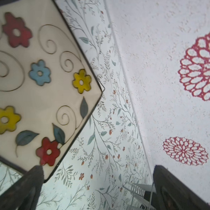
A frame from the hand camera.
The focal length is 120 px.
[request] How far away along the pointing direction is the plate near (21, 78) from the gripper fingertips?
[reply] about 10.9 cm
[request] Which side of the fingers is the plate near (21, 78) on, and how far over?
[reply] left 10.9 cm
